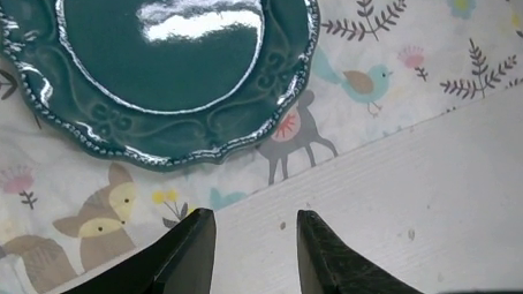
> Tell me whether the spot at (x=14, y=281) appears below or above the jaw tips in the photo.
below
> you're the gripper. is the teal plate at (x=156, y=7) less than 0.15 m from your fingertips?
no
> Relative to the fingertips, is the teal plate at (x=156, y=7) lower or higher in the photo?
higher
